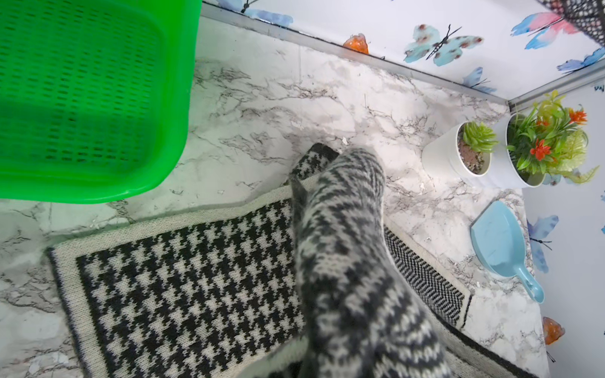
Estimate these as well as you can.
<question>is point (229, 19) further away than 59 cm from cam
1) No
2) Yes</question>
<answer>1) No</answer>
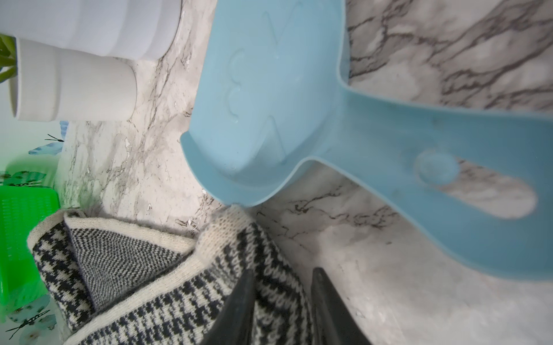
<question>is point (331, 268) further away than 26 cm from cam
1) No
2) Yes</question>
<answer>1) No</answer>
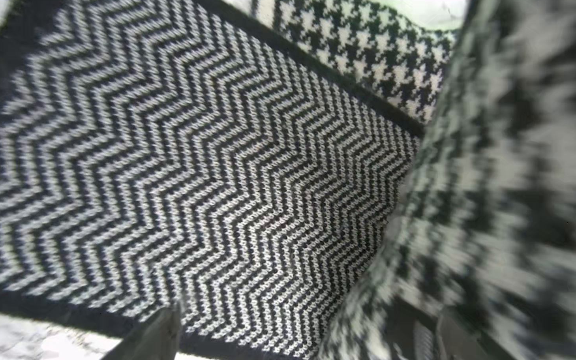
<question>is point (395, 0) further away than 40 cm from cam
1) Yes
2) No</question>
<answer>2) No</answer>
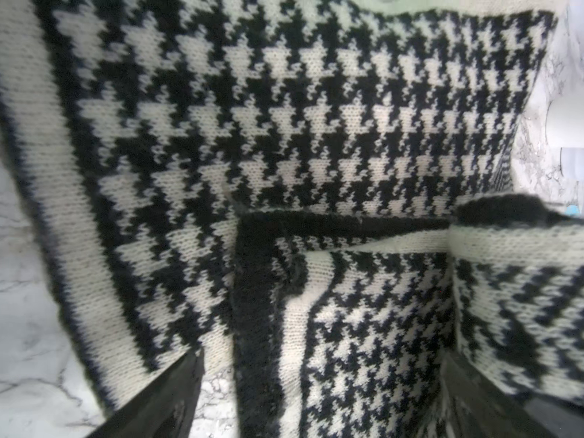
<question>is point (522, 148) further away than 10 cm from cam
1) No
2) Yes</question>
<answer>2) Yes</answer>
